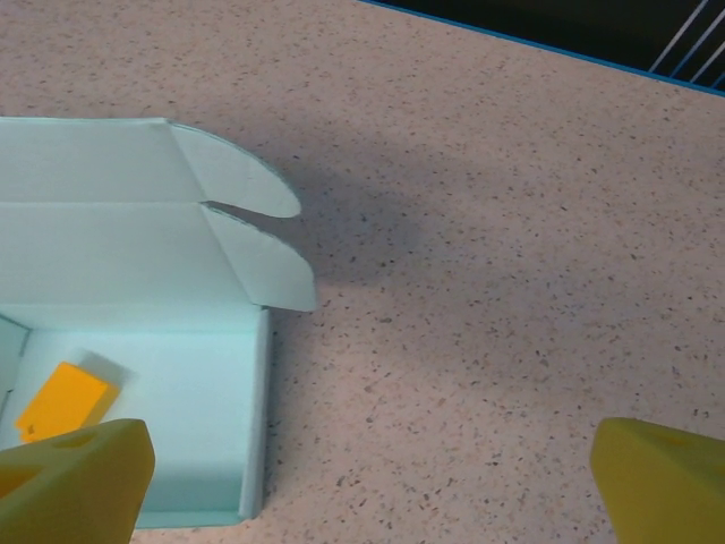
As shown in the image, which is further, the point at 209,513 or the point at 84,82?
the point at 84,82

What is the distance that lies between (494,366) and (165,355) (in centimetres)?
19.8

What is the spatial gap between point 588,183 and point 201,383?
305 millimetres

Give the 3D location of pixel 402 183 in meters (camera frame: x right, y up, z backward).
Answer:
(0.028, 0.068, -0.323)

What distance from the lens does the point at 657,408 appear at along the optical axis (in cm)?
26.7

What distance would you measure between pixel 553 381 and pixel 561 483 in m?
0.057

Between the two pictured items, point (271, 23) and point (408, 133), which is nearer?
point (408, 133)

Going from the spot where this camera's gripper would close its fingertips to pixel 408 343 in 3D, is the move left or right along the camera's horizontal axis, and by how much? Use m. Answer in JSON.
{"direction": "right", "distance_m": 0.026}

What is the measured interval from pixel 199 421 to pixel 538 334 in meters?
0.211

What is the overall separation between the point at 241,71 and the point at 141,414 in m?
0.268

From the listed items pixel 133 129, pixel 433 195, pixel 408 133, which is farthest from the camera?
pixel 408 133

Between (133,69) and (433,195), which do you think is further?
(133,69)

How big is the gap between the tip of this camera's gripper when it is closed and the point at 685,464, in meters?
0.055

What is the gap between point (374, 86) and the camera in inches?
14.12

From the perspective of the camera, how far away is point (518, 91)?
366 mm

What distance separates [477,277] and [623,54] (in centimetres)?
27.7

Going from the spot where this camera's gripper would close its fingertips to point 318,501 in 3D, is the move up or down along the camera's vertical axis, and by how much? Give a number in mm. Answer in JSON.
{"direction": "down", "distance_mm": 86}

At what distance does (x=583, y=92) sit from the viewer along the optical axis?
37.0cm

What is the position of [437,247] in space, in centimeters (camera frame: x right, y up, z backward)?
(5.0, 2.0, -30.3)

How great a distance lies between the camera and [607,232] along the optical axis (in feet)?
1.036

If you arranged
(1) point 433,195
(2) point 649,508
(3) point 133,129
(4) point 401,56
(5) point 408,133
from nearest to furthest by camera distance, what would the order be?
(2) point 649,508, (3) point 133,129, (1) point 433,195, (5) point 408,133, (4) point 401,56

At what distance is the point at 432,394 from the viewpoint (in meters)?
0.263

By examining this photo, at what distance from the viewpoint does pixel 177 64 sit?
0.357 meters

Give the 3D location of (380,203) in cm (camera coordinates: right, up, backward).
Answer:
(1.1, 5.2, -31.5)

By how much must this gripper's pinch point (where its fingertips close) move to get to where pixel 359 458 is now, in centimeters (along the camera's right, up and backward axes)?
(-0.4, -6.7, -15.4)

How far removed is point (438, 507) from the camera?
23.9 cm

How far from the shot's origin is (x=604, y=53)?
40.2cm
